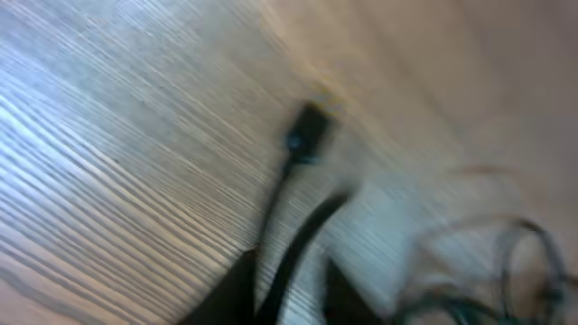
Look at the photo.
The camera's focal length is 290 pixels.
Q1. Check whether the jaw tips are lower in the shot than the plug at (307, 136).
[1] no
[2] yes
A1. 2

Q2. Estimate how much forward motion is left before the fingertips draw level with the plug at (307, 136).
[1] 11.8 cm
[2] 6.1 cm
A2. 1

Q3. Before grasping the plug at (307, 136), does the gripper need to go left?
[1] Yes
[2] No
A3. 2

